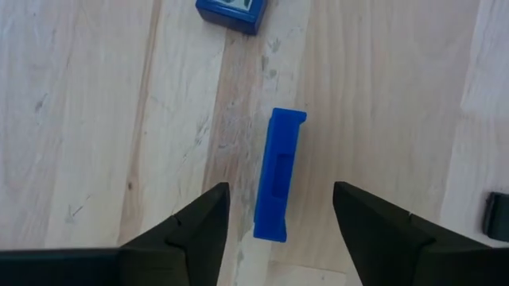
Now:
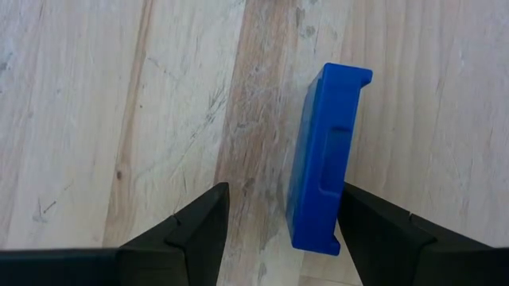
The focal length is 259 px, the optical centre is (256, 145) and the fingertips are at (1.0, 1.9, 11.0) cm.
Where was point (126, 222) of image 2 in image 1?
[136, 221]
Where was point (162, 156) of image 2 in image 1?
[162, 170]
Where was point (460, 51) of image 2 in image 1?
[387, 87]
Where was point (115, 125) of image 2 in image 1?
[126, 148]
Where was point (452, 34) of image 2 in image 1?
[381, 75]
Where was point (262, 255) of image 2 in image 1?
[239, 245]
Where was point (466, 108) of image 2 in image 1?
[392, 129]
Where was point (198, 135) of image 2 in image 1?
[189, 154]
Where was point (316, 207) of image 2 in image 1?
[270, 209]
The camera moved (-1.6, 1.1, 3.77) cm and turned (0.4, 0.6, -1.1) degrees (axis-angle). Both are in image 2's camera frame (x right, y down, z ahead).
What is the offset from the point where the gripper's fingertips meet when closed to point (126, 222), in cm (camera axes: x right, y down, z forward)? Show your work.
Match in image 1: (136, 221)
Lens distortion: small
Corrected for the turn = (136, 221) rotated by (-0.4, -0.6, 1.1) degrees = (131, 221)
Parallax in x = 131 - 126 = 5 px, too small to triangulate
Depth by eye: about 12.8 cm
Right of the camera = (x - centre x) * depth / focal length = (126 - 256) * 12.8 / 259 = -6.4 cm
Down from the camera = (y - centre y) * depth / focal length = (222 - 145) * 12.8 / 259 = 3.8 cm
Offset = (right, down, depth) - fingertips = (-6.4, 3.8, 12.8) - (1.0, 1.9, 11.0) = (-7.4, 1.9, 1.8) cm
Between the fingers? no
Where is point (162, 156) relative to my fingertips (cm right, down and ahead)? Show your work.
Match in image 1: (162, 170)
Lens distortion: small, but there's too little parallax to triangulate reliably
Depth by eye: about 12.6 cm
Right of the camera = (x - centre x) * depth / focal length = (162 - 256) * 12.6 / 259 = -4.6 cm
Down from the camera = (y - centre y) * depth / focal length = (156 - 145) * 12.6 / 259 = 0.5 cm
Offset = (right, down, depth) - fingertips = (-4.6, 0.5, 12.6) - (1.0, 1.9, 11.0) = (-5.6, -1.4, 1.6) cm
Between the fingers? no
